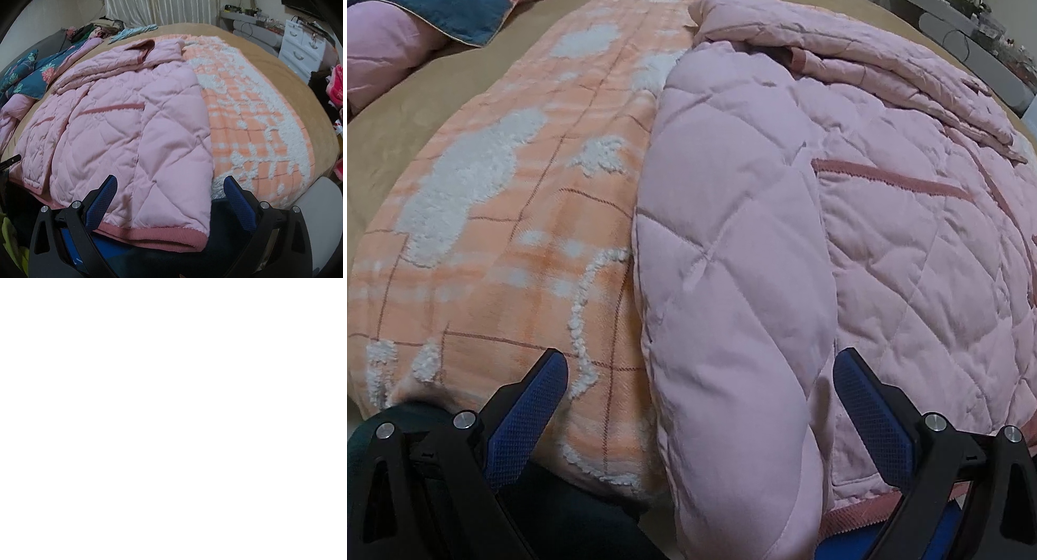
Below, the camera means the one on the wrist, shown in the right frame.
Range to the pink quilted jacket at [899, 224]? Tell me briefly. From the lens, the pink quilted jacket at [899, 224] is about 5.6 in away.
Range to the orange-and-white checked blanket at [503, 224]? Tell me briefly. From the lens, the orange-and-white checked blanket at [503, 224] is about 6.1 in away.
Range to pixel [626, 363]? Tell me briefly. From the lens, pixel [626, 363] is about 5.3 in away.
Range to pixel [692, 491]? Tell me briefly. From the lens, pixel [692, 491] is about 3.2 in away.
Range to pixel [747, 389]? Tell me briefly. From the lens, pixel [747, 389] is about 3.5 in away.
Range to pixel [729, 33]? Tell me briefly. From the lens, pixel [729, 33] is about 9.3 in away.
